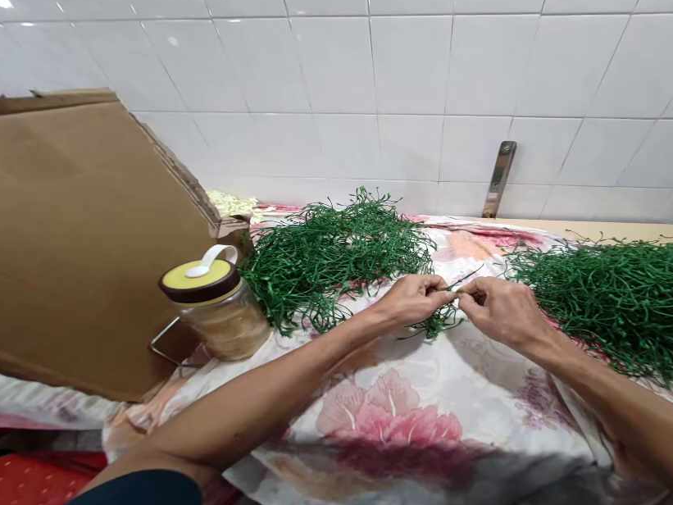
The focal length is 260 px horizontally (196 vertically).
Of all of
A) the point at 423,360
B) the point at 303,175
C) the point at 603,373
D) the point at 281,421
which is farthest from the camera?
the point at 303,175

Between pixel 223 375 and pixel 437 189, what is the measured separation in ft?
2.036

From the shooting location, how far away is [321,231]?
0.531 metres

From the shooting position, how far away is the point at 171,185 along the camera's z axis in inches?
15.72

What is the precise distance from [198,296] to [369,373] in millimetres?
234

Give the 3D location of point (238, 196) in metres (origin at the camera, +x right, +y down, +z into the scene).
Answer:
(-0.268, -0.225, 0.888)

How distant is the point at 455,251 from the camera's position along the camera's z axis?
0.530 meters

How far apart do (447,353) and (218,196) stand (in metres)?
0.793

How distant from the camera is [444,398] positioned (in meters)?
0.305

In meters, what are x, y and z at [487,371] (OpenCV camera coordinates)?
(0.193, 0.203, 0.314)

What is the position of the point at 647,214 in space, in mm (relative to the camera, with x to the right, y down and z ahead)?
(815, -129, 493)

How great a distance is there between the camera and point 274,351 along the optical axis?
0.423 meters

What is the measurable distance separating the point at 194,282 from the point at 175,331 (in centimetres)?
14.8

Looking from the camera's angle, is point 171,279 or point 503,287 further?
point 171,279

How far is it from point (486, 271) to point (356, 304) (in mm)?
258

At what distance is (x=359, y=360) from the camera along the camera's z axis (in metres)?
0.377

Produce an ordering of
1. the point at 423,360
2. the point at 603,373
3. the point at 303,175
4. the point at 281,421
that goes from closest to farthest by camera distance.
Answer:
the point at 603,373
the point at 281,421
the point at 423,360
the point at 303,175

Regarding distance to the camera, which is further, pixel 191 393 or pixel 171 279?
pixel 191 393

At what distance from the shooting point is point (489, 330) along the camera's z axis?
0.905 ft

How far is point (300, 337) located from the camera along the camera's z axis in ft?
1.440

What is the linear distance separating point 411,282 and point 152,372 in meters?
0.341

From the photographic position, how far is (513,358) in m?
0.316

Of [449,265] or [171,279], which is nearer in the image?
[171,279]
